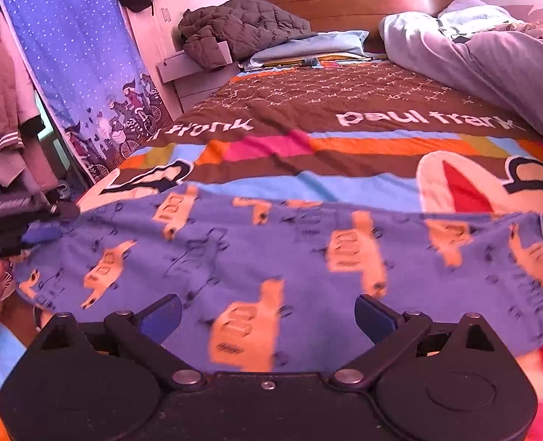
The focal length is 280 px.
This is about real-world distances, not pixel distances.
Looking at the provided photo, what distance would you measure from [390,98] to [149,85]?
1054 millimetres

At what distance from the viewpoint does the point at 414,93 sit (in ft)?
1.917

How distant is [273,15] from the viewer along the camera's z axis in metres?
1.319

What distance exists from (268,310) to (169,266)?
10.7cm

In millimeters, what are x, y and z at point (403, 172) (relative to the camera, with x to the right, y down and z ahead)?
(168, -63, 320)

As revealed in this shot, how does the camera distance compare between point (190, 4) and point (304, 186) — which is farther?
point (190, 4)

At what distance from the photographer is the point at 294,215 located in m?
0.270

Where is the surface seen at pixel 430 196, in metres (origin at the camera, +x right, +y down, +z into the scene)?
(0.178, -0.028, 0.272)

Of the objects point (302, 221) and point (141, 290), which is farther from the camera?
point (302, 221)

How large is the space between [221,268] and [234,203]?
9.1 cm

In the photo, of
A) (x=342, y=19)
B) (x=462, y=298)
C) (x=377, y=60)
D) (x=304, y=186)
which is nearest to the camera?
(x=462, y=298)

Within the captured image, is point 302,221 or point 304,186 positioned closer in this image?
point 302,221

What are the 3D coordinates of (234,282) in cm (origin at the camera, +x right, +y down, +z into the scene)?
(-2.9, 4.9, 21.4)

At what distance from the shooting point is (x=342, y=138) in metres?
0.424

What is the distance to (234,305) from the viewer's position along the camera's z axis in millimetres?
193

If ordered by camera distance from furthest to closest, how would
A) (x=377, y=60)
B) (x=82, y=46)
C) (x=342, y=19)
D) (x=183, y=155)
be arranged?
(x=342, y=19) → (x=377, y=60) → (x=82, y=46) → (x=183, y=155)

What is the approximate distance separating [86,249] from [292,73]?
1.075m

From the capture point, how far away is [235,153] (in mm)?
450

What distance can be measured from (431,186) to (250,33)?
4.323ft

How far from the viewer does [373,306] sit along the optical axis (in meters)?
0.106

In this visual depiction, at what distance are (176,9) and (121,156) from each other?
1257mm

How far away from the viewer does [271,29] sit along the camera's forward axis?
4.325 feet

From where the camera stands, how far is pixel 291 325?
0.564 ft
